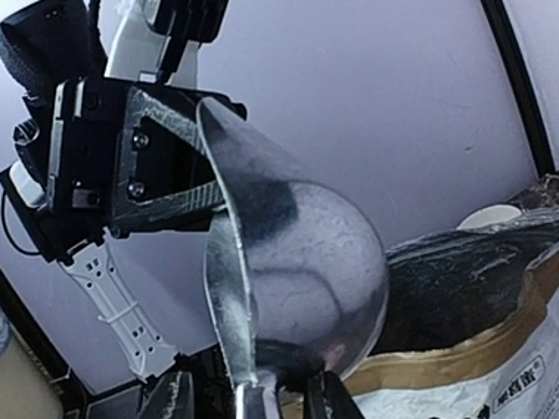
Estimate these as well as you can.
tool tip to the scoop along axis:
1.7 centimeters
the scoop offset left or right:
right by 0.9 centimeters
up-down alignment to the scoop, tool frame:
up by 2.1 centimeters
